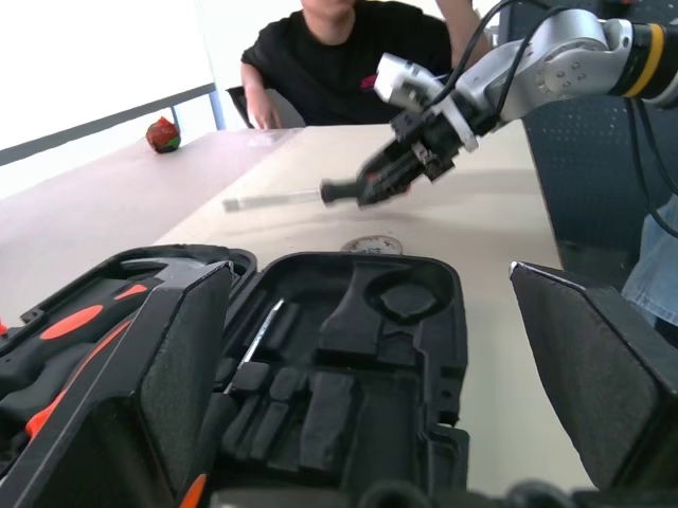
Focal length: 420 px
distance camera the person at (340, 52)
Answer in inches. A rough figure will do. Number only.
35
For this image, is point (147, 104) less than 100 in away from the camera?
yes
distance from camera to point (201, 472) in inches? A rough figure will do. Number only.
7
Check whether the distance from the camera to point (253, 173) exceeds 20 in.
yes
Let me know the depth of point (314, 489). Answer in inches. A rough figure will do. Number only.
7
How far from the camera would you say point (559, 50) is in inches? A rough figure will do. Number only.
12
